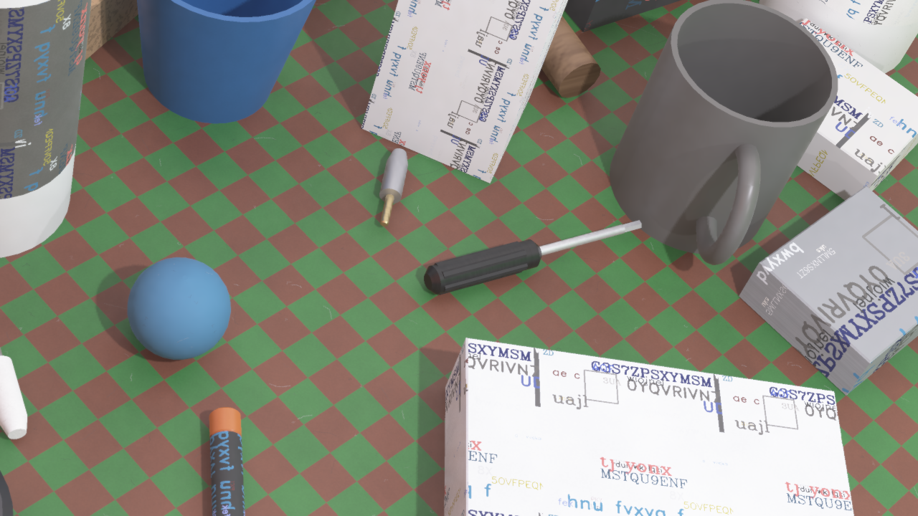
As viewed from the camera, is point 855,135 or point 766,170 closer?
point 766,170

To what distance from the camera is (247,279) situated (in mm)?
776

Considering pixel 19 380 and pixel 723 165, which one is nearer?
pixel 19 380

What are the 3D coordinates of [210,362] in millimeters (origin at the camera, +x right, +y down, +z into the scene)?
(-106, 45, 744)

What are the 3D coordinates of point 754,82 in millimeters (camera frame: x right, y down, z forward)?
(146, -86, 862)

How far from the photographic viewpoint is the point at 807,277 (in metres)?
0.819

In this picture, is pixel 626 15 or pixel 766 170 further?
pixel 626 15

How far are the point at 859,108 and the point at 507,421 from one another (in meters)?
0.302

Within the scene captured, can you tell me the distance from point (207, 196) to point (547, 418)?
19.6cm

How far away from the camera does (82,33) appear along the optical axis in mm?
683

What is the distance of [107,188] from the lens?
0.789m

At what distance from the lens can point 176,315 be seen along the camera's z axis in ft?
2.330

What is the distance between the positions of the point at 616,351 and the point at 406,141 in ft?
0.477

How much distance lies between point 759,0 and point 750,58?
0.140 m

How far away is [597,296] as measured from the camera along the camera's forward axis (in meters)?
0.819

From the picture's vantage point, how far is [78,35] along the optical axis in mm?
679

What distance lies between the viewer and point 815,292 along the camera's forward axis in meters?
0.815

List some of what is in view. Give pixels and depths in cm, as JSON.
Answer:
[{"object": "ball", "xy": [178, 308], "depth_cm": 71.0}, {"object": "plug", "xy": [393, 183], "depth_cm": 81.8}]
